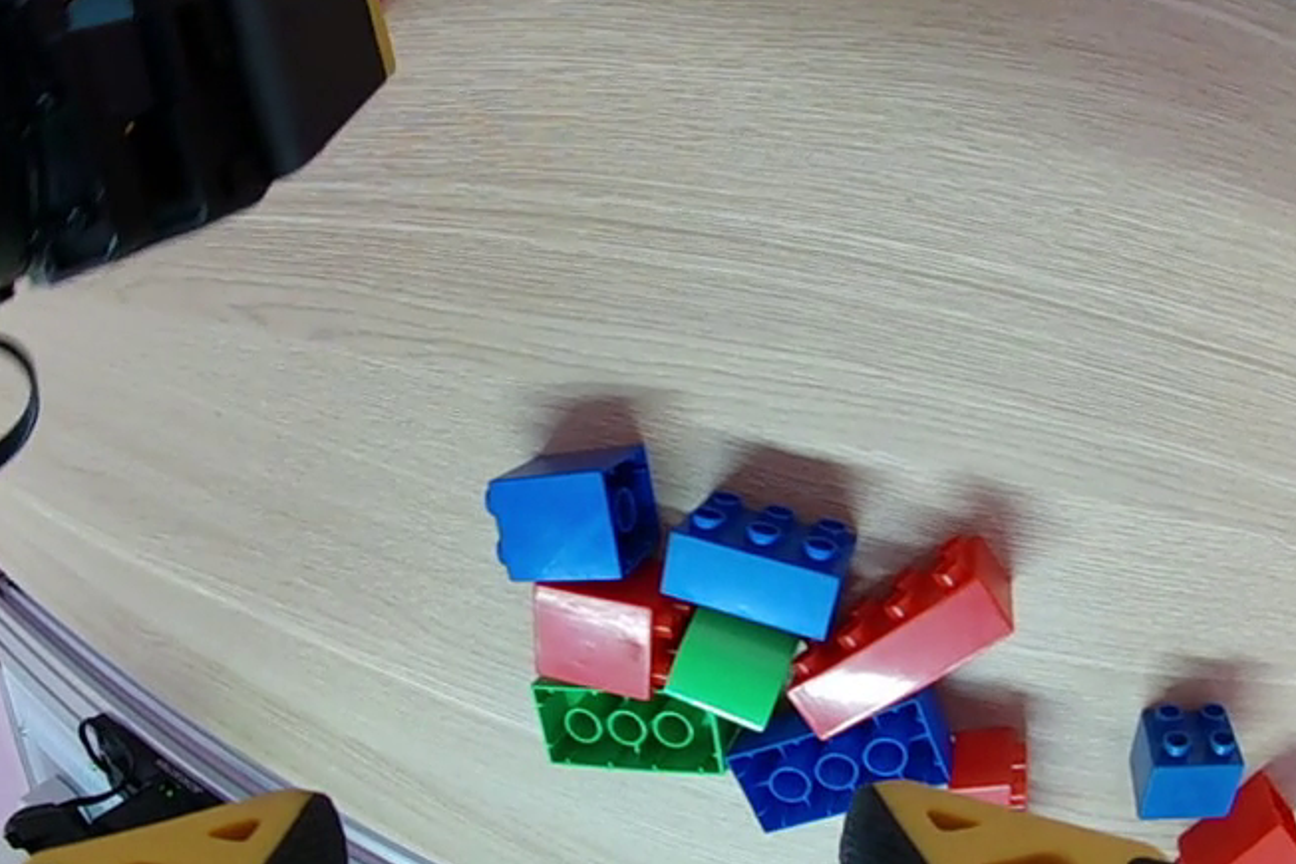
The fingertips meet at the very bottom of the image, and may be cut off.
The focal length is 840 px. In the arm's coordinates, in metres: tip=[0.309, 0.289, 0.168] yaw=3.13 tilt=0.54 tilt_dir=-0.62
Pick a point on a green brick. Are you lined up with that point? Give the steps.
Green brick: pixel (595, 727)
Where the gripper would land: (842, 501)
Error right in the image ≈ -0.072 m
Error up in the image ≈ -0.083 m
Image right, in the arm's axes = (cos(yaw), sin(yaw)) = (cos(3.13), sin(3.13)) = (-1.000, 0.012)
Image up, in the arm's axes = (-sin(yaw), cos(yaw)) = (-0.012, -1.000)
Move = error right × image right + error up × image up = -0.072 × (-1.000, 0.012) + (-0.083) × (-0.012, -1.000) = (0.073, 0.082) m
Goal = tip + move = (0.309, 0.289) + (0.073, 0.082) = (0.382, 0.371) m
Length of the move = √(0.073² + 0.082²) = 0.110 m
Lined up (within 0.02 m)? 0.110 ≥ 0.02, so no
